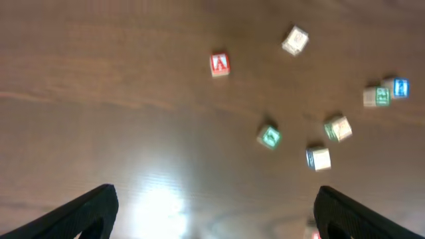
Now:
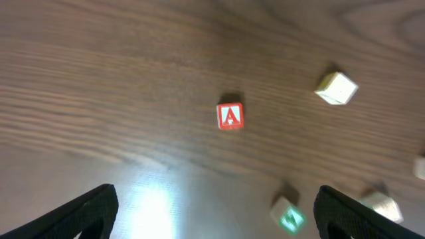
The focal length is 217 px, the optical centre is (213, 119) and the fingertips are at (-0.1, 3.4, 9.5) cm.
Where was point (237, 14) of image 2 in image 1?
out of view
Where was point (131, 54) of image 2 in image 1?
[145, 26]
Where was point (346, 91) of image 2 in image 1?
[301, 40]
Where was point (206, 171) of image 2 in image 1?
[206, 109]
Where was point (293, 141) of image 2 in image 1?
[268, 83]
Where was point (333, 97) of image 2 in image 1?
[294, 47]
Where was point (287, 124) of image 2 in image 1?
[263, 70]
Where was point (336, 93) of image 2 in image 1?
[295, 43]
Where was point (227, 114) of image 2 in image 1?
[217, 61]
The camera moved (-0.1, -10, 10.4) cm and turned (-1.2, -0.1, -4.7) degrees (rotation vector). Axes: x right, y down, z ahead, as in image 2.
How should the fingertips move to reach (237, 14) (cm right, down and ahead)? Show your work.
In image 1: out of view, so can't triangulate
Estimated depth ≈ 29.0 cm
Right of the camera = (x − centre x) × depth / focal length = (237 − 213) × 29.0 / 217 = 3.2 cm
Down from the camera = (y − centre y) × depth / focal length = (14 − 119) × 29.0 / 217 = -14.0 cm
From the fingertips = (right, down, depth) − fingertips = (3.2, -14.0, 29.0) − (-0.1, 3.4, 9.5) = (3.3, -17.4, 19.5) cm
Between the fingers? no
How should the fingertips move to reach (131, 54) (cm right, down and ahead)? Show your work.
In image 1: (145, 26)
Lens distortion: small
With the camera's turn undone = (145, 26) rotated by (1.2, 0.1, 4.7) degrees = (153, 15)
Disparity in y = 15 − 54 = -39 px
Pixels from centre = 15 − 119 = -104 px
Depth = (focal length × move down − pixels from centre × move ahead) / disparity = (217 × (-10) − (-104) × 10.4) / (-39) = (-2170 − (-1081.6)) / (-39) = -1088.4 / (-39) = 27.9 cm
Right of the camera ≈ -10.7 cm
Down from the camera ≈ -8.5 cm
From the fingertips = (right, down, depth) − fingertips = (-10.7, -8.5, 27.9) − (-0.1, 3.4, 9.5) = (-10.6, -11.9, 18.4) cm
Between the fingers? no
